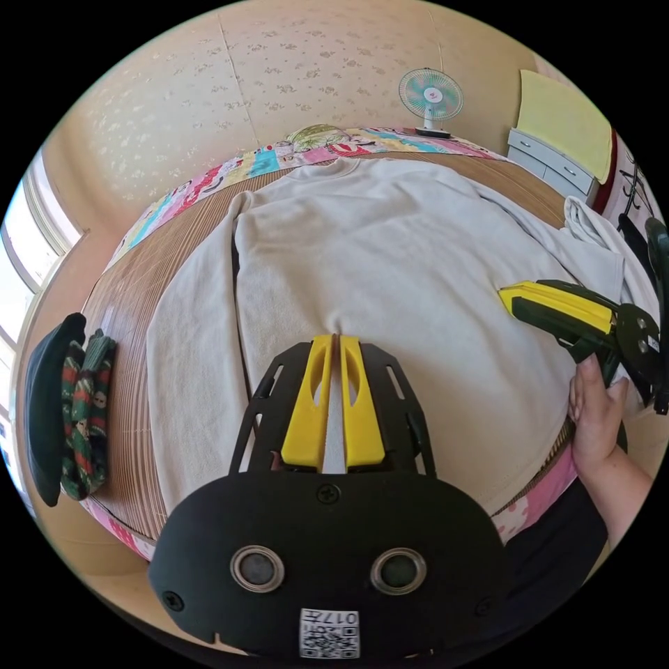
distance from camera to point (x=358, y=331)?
approx. 172 millimetres
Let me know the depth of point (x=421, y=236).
approx. 221 millimetres
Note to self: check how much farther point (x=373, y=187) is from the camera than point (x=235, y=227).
approx. 58 millimetres
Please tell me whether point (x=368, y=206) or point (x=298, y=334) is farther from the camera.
point (x=368, y=206)
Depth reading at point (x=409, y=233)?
approx. 225 millimetres
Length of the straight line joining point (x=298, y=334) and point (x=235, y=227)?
approx. 213 millimetres
